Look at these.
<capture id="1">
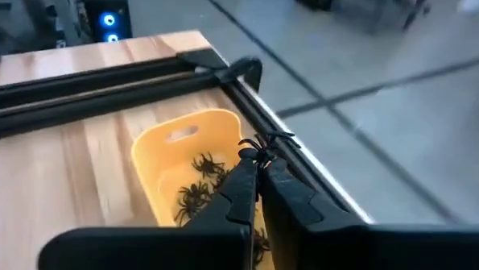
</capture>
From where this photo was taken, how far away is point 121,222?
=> 231mm
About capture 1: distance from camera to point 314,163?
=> 284mm
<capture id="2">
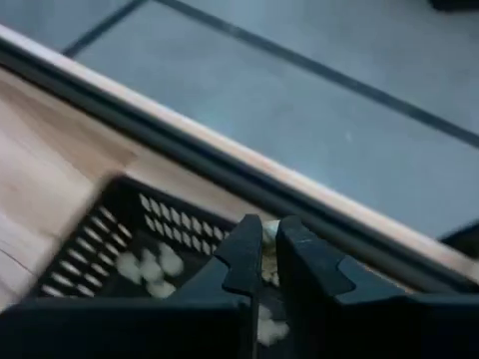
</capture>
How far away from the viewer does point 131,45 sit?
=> 1481mm
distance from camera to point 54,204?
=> 235mm
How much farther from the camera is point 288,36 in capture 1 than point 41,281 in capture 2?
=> 2317mm
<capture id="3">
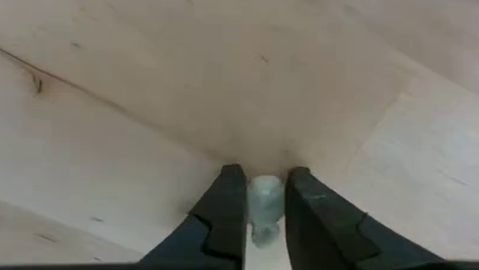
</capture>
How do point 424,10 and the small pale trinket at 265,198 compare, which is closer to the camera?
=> Point 424,10
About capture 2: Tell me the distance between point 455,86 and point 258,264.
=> 1772mm
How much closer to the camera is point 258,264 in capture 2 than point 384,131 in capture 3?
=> 29mm
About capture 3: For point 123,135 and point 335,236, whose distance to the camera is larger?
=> Point 123,135
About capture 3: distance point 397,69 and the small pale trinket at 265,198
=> 48mm
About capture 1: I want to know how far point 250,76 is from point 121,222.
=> 257mm
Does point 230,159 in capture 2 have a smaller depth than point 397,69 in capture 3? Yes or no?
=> No
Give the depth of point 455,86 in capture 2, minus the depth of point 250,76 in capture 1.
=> 1083mm
